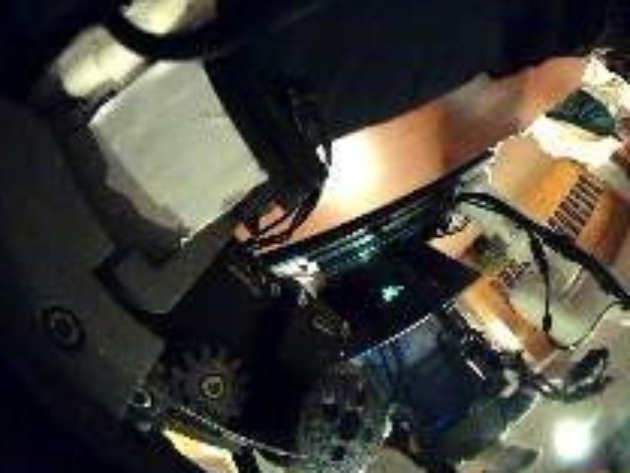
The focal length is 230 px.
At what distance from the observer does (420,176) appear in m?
0.254

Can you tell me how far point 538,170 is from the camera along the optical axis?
3.365 metres

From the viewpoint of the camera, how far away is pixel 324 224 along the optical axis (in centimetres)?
25.6

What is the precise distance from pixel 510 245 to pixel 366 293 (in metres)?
0.341

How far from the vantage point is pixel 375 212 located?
0.409 metres

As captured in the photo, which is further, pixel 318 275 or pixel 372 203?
pixel 318 275

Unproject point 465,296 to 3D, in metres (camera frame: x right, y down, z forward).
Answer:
(2.914, 1.519, 4.379)

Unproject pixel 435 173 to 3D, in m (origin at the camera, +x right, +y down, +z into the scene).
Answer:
(0.154, -0.070, 0.265)

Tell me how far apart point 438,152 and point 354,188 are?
0.114m

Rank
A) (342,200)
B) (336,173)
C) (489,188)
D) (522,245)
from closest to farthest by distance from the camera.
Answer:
1. (336,173)
2. (342,200)
3. (522,245)
4. (489,188)

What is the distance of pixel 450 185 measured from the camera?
16.49 inches

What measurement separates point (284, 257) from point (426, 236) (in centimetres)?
37.8

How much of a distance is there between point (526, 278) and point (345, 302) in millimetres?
393

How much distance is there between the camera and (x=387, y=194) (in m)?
0.255

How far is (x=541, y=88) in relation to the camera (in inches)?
8.83

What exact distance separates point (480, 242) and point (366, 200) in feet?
16.405

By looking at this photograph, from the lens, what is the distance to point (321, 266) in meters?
0.453

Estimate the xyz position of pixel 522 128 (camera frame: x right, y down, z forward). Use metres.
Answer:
(0.393, -0.155, 0.292)

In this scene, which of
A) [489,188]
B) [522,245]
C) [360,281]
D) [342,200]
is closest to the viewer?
[342,200]

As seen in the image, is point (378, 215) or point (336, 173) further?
point (378, 215)

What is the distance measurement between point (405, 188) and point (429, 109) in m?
0.105

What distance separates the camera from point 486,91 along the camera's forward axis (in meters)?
0.182

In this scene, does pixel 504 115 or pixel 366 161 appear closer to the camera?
pixel 366 161
